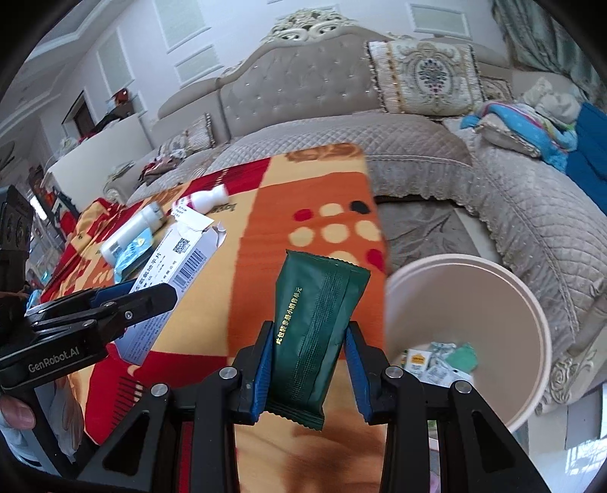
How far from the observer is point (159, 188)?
1209mm

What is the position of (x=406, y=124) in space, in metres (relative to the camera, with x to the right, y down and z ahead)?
(0.468, -0.675, 0.864)

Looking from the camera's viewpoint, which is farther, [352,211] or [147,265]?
[352,211]

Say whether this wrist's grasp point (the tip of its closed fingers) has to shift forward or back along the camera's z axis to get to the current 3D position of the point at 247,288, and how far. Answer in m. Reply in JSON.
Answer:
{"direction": "forward", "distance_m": 0.123}

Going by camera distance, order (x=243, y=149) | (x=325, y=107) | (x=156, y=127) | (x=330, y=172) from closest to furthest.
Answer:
(x=330, y=172) → (x=243, y=149) → (x=325, y=107) → (x=156, y=127)

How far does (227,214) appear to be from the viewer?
0.386 metres

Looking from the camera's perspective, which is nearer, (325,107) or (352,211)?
(352,211)

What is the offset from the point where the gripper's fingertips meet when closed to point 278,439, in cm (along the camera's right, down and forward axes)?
(-2.1, 8.8, 0.9)

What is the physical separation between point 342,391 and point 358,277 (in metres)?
0.093

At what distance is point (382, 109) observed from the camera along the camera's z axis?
1.131 metres

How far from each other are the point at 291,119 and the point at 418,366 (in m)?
1.546

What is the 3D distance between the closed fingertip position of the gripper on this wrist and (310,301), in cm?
2.7

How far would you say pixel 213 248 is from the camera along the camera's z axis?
16.0 centimetres

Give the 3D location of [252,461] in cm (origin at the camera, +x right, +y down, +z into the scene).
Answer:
(-3.9, 14.1, 12.6)

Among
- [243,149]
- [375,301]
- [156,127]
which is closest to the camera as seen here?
[375,301]

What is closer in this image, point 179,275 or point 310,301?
point 310,301

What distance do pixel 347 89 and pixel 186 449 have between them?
1.635 metres

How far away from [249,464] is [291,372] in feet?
0.342

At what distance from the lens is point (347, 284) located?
4.64 inches

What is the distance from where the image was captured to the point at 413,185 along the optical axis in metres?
0.965

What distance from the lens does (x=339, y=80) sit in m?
1.081

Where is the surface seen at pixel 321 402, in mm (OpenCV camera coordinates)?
(7, 62, 97)

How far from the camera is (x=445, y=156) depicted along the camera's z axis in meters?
0.811

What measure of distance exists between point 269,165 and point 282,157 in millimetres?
41

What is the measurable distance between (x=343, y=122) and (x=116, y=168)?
5.710ft

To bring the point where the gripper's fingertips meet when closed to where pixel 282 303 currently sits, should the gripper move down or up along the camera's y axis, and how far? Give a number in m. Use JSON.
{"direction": "up", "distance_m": 0.020}

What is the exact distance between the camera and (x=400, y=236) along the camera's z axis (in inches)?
37.38
